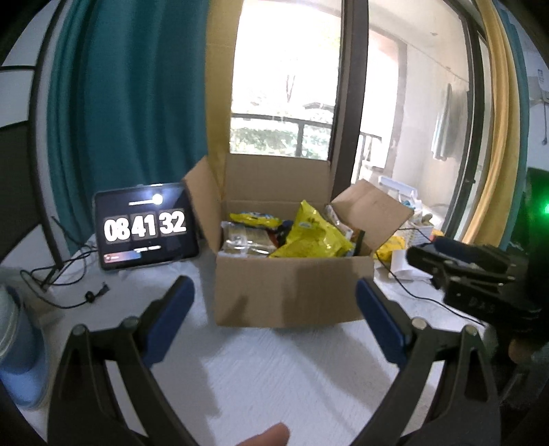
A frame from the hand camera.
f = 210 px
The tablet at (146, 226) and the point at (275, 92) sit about 50.9 centimeters from each other.
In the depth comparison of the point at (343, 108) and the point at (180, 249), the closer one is the point at (180, 249).
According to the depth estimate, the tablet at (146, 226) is 40.9 centimeters from the camera.
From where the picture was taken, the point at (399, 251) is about 44.9 centimeters away.
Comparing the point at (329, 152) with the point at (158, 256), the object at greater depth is the point at (329, 152).
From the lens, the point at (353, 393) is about 21.9 centimeters away.
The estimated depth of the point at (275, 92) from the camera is 54.3 centimeters.
